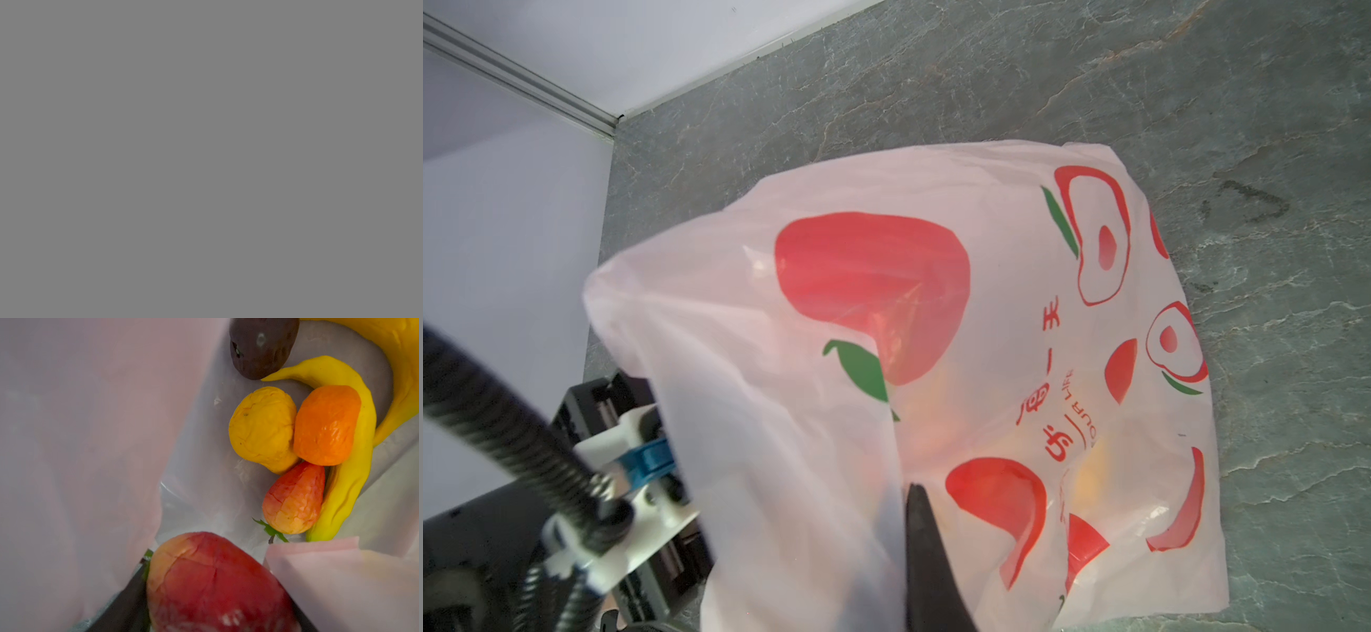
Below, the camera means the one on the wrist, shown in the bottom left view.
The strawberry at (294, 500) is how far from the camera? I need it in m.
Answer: Roughly 0.154 m
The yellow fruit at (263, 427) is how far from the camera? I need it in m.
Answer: Roughly 0.141 m
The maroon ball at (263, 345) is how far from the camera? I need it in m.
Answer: Roughly 0.141 m
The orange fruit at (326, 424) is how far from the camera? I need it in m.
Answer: Roughly 0.121 m
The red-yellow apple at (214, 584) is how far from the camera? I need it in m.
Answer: Roughly 0.067 m
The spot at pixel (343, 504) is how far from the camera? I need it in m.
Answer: Roughly 0.163 m
